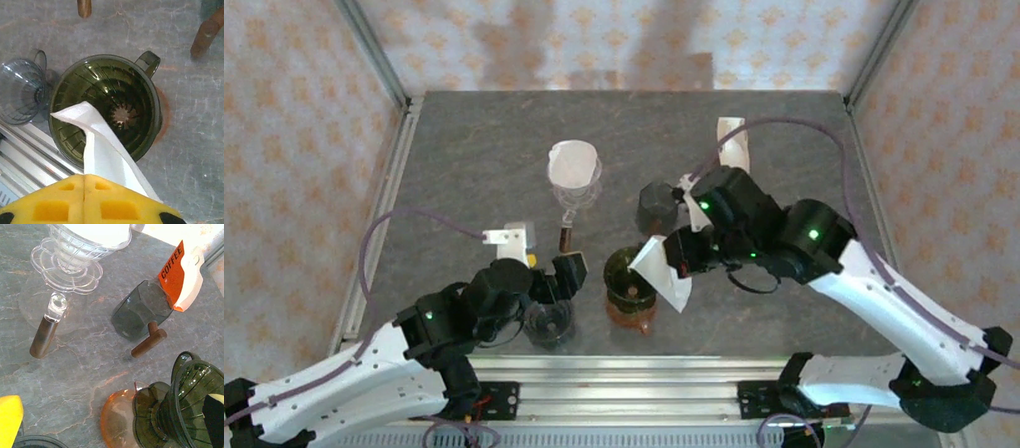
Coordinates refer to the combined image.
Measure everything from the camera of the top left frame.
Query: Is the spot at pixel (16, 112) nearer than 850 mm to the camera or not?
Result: yep
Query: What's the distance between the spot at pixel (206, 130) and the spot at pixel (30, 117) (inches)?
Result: 9.9 in
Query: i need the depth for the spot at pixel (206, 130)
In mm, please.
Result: 342 mm
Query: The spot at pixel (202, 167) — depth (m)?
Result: 0.342 m
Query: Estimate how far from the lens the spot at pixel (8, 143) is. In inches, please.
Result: 17.4 in
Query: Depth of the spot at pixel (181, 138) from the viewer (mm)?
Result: 351 mm
